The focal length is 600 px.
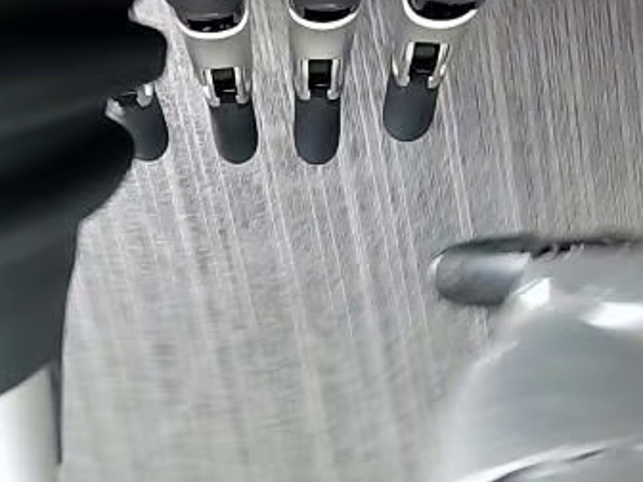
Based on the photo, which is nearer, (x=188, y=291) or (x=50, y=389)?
(x=50, y=389)

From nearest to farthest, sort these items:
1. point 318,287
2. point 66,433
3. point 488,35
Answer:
1. point 488,35
2. point 318,287
3. point 66,433

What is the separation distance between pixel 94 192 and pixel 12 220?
11 mm

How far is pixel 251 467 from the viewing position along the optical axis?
30.39 inches

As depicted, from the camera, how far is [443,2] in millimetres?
137

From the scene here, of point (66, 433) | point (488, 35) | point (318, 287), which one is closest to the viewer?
point (488, 35)

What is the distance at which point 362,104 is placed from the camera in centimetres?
62.5

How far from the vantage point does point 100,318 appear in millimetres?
762

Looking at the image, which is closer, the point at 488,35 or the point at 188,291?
the point at 488,35

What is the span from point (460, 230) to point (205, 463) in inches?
17.48

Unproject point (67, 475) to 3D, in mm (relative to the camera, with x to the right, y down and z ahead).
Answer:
(-354, 327, 838)

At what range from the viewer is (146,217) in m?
0.71

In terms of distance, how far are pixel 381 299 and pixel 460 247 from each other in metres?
0.10

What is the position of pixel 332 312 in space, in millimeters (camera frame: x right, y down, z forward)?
(12, 82, 697)

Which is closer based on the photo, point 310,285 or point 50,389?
point 50,389

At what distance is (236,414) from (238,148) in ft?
2.03

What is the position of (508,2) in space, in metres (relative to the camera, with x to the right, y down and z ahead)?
(0.175, -0.225, 0.575)

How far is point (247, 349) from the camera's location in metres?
0.73

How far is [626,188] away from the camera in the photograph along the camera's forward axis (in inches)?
23.68

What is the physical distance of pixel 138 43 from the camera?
0.06m

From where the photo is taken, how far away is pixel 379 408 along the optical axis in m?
0.72

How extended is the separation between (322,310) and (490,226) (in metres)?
0.21

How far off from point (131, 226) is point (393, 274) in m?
0.32
